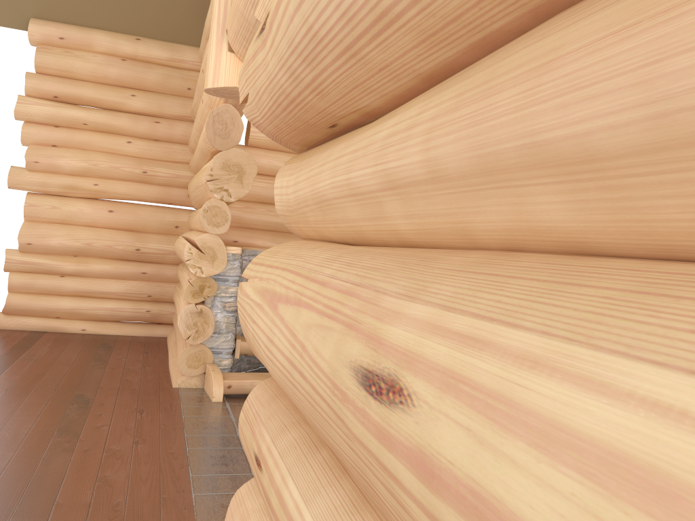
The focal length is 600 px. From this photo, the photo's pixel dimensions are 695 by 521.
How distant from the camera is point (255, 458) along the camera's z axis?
1.63 meters

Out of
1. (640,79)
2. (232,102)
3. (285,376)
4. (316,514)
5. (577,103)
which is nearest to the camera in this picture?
(640,79)

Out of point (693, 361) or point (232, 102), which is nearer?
point (693, 361)

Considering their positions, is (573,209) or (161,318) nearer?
(573,209)

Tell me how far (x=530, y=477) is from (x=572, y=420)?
0.05 meters

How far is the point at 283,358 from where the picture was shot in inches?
49.5

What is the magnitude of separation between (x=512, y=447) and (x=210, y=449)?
4420 mm

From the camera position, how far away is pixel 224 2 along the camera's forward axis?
3.99 meters

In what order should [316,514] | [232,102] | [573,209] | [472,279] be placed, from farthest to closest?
[232,102] → [316,514] → [472,279] → [573,209]

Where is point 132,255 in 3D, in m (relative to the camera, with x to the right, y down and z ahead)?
(-3.18, -0.08, 8.89)

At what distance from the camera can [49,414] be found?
498 centimetres

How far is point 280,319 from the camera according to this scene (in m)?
1.35

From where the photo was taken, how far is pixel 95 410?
5.21m

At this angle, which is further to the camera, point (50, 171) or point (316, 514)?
point (50, 171)

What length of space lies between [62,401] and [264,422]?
4447mm

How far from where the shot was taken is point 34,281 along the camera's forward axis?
8558 millimetres

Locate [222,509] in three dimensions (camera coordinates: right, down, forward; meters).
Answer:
(-0.74, 1.47, 3.56)

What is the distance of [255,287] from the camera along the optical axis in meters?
1.73

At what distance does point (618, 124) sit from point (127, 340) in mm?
8804

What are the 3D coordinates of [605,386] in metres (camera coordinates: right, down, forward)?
(0.18, 0.09, 0.43)

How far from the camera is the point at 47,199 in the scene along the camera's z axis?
8.62m

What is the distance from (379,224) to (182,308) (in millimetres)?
5245

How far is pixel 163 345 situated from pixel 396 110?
308 inches
